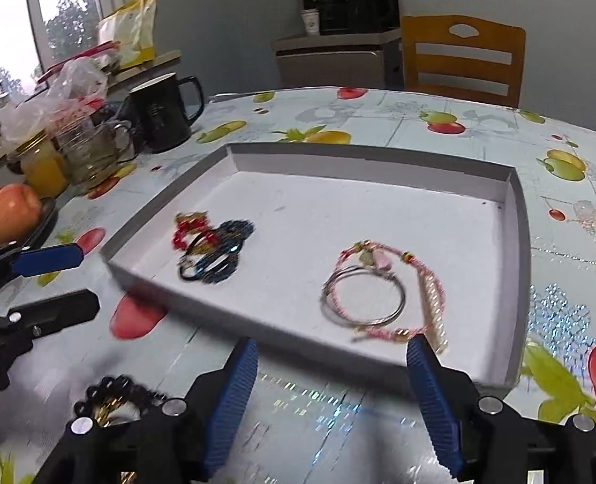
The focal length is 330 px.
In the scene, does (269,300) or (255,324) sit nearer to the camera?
(255,324)

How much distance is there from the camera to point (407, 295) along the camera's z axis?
19.4 cm

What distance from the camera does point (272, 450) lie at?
138 mm

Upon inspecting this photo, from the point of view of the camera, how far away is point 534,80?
3.030 ft

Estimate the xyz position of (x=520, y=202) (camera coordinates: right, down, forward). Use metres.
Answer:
(0.154, -0.030, 0.191)

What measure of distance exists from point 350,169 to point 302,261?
0.112 metres

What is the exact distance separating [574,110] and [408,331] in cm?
137.8

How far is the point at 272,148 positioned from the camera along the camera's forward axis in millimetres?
328

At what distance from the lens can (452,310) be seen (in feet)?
0.582

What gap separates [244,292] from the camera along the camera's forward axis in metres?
0.222

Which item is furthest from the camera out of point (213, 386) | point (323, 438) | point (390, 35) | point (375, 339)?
point (390, 35)

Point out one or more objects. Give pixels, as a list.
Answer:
- pink bracelet (387,287)
- apple (12,212)

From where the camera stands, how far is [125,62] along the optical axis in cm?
87.8

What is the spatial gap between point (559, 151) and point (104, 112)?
71.6cm

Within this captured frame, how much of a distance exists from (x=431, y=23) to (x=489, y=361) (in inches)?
43.32

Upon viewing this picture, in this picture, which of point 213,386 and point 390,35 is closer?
point 213,386

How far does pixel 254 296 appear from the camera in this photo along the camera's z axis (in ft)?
0.713

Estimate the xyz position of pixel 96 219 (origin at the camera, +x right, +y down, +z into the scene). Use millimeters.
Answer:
(-260, -32, 367)
